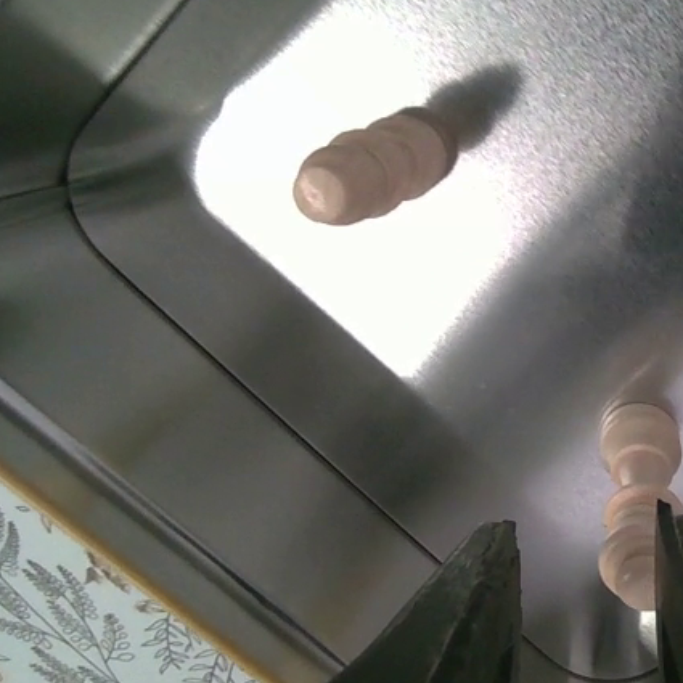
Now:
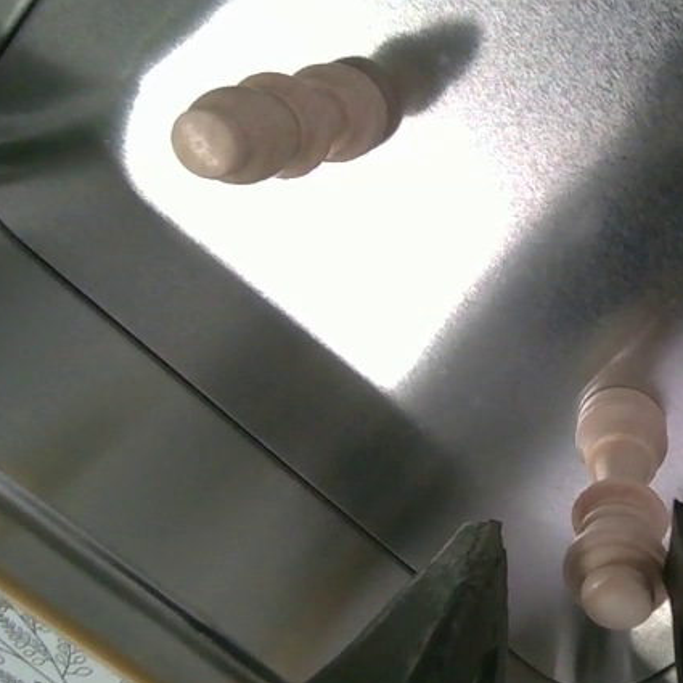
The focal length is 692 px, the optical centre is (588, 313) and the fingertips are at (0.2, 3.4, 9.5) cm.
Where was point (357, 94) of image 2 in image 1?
[423, 143]
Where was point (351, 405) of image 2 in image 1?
[388, 411]
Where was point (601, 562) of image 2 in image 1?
[629, 555]
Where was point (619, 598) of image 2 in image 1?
[643, 589]
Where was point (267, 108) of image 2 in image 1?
[365, 163]
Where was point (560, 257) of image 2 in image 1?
[591, 288]
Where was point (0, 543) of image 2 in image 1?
[91, 512]
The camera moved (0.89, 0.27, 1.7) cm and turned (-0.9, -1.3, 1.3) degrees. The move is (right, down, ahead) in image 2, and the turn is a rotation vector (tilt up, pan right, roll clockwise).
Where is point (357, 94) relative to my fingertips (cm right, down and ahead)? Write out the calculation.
Match in image 1: (423, 143)
Lens distortion: small
Without the rotation = (423, 143) rotated by (0.9, 1.3, -1.3) degrees = (435, 136)
Shift in x = 435 - 357 = 78 px
Pixels from centre = 435 - 588 = -153 px
Depth = (focal length * move right - pixels from centre * move ahead) / shift = (692 * 0.89 - (-153) * 1.7) / 78 = (615.88 - (-260.1)) / 78 = 875.98 / 78 = 11.2 cm
Right of the camera = (x - centre x) * depth / focal length = (357 - 588) * 11.2 / 692 = -3.7 cm
Down from the camera = (y - centre y) * depth / focal length = (94 - 313) * 11.2 / 692 = -3.5 cm
From the fingertips = (right, down, depth) - fingertips = (-3.7, -3.5, 11.2) - (0.2, 3.4, 9.5) = (-3.9, -6.9, 1.7) cm
Between the fingers? no
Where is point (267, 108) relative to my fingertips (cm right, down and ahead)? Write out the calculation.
Match in image 1: (365, 163)
Lens distortion: small
Without the rotation = (365, 163) rotated by (0.9, 1.3, -1.3) degrees = (378, 158)
Shift in x = 378 - 267 = 111 px
Pixels from centre = 378 - 588 = -210 px
Depth = (focal length * move right - pixels from centre * move ahead) / shift = (692 * 0.89 - (-210) * 1.7) / 111 = (615.88 - (-357)) / 111 = 972.88 / 111 = 8.8 cm
Right of the camera = (x - centre x) * depth / focal length = (267 - 588) * 8.8 / 692 = -4.1 cm
Down from the camera = (y - centre y) * depth / focal length = (108 - 313) * 8.8 / 692 = -2.6 cm
From the fingertips = (right, down, depth) - fingertips = (-4.1, -2.6, 8.8) - (0.2, 3.4, 9.5) = (-4.3, -6.0, -0.7) cm
Between the fingers? no
